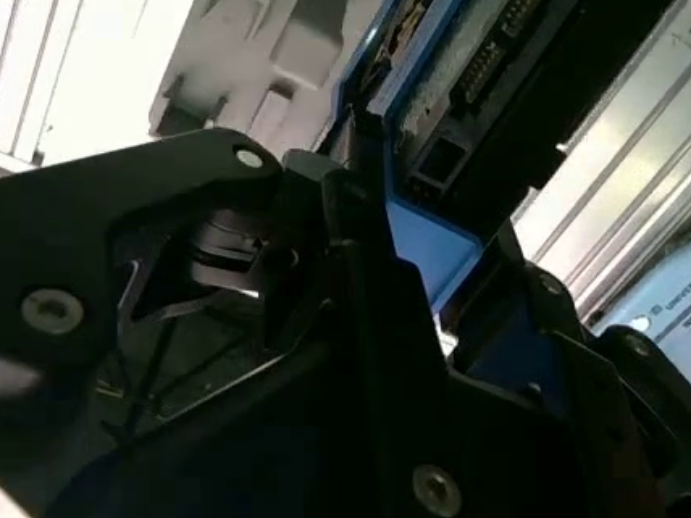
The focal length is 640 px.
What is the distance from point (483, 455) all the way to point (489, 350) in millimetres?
45

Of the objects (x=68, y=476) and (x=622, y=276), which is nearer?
(x=68, y=476)

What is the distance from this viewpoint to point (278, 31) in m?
0.435

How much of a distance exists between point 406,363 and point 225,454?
0.92 inches

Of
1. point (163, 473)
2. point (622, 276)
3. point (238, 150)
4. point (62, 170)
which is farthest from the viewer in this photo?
point (622, 276)

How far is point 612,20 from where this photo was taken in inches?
4.00

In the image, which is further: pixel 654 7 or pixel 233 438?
pixel 654 7

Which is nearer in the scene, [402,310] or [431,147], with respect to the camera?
[402,310]

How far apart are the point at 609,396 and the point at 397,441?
0.041m

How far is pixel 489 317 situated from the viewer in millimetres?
127

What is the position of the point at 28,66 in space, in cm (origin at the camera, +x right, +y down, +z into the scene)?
(-23.1, -14.0, 46.8)

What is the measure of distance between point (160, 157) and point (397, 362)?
0.157 ft

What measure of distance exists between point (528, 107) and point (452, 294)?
0.042 m

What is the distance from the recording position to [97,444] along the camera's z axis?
69 millimetres

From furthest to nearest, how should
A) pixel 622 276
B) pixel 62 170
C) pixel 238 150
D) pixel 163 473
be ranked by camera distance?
pixel 622 276
pixel 238 150
pixel 62 170
pixel 163 473

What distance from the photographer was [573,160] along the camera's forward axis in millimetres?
491

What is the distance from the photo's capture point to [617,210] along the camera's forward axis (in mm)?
514

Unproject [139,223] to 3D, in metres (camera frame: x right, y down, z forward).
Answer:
(-0.027, -0.005, 0.086)

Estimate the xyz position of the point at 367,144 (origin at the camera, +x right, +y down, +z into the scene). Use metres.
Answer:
(0.005, -0.024, 0.133)

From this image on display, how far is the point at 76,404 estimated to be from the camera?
67mm

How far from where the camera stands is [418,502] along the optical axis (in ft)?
0.205

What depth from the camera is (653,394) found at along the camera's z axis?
4.31 inches

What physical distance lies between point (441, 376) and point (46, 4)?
464 mm
